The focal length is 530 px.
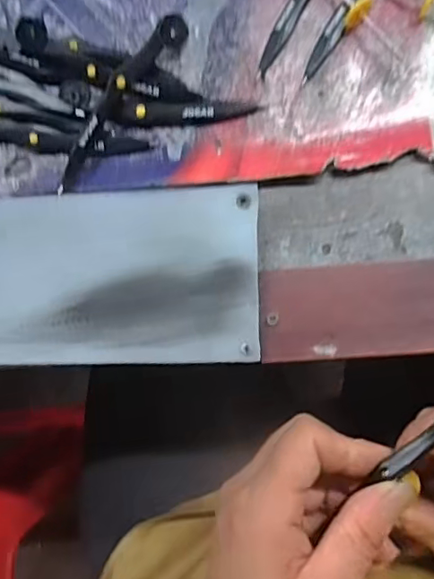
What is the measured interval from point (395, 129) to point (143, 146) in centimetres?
14.0

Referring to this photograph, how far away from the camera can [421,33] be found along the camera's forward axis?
0.969 ft

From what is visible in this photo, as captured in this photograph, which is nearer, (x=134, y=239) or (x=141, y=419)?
(x=134, y=239)

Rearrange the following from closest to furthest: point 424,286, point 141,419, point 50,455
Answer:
1. point 424,286
2. point 141,419
3. point 50,455

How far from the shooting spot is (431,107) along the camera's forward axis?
292mm

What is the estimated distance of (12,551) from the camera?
0.52 metres

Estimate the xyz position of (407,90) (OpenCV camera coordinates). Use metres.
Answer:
(0.104, -0.109, 0.294)

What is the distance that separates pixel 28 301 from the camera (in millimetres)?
295

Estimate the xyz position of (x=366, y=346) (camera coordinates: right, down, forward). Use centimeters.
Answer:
(8.0, 3.0, 28.8)

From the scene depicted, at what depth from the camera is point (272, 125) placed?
298 mm

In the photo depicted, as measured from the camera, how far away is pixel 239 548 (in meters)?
0.21

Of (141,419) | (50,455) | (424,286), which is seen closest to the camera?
(424,286)

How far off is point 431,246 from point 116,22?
22.0cm

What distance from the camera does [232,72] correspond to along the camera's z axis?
30.2 centimetres

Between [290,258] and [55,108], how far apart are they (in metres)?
0.16

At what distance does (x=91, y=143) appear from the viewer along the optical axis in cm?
29.5

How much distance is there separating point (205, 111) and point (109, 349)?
0.14 m

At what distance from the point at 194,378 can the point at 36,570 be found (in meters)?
0.64

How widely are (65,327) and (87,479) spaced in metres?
0.23

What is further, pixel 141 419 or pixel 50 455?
pixel 50 455

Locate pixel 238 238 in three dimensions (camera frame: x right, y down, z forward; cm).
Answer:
(1.1, -2.7, 28.9)

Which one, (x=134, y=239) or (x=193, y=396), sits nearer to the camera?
(x=134, y=239)

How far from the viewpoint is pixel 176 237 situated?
0.29 m
